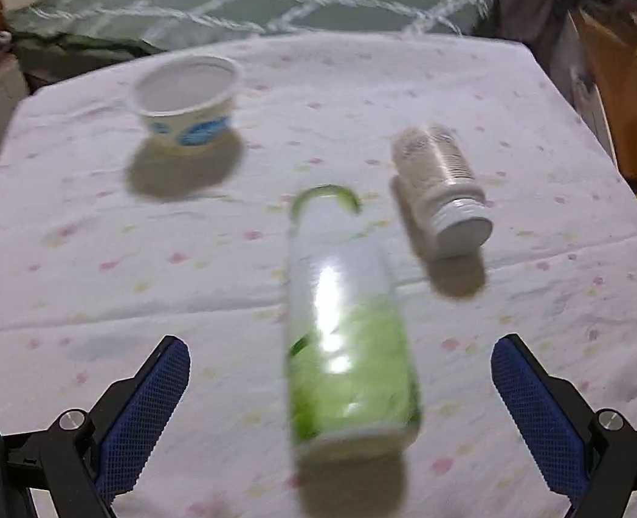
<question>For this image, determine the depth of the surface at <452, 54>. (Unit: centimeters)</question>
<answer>approx. 35.7 cm</answer>
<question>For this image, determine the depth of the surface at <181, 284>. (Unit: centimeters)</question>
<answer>approx. 21.4 cm</answer>
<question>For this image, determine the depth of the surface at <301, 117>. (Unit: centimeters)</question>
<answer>approx. 30.5 cm</answer>
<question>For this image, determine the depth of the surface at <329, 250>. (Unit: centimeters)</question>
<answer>approx. 17.2 cm</answer>
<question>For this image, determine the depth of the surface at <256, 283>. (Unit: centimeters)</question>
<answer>approx. 21.7 cm</answer>
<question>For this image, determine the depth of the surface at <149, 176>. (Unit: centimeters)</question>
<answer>approx. 26.5 cm</answer>
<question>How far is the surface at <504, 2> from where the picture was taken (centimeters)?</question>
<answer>approx. 204.1 cm</answer>
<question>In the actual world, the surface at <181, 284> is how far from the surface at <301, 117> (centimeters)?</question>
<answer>approx. 17.7 cm</answer>
